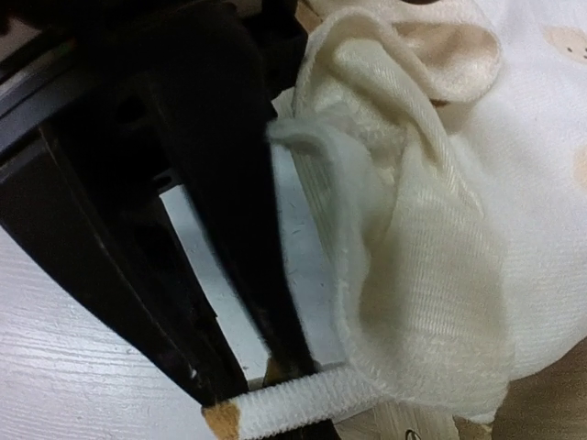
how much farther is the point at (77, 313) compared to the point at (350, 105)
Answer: Approx. 0.071 meters.
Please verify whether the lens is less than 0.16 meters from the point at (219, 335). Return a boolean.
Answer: True
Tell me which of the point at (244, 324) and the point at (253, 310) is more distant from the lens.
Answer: The point at (244, 324).
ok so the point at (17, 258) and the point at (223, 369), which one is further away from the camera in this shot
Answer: The point at (17, 258).
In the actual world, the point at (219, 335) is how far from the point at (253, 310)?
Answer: Approx. 0.030 meters.
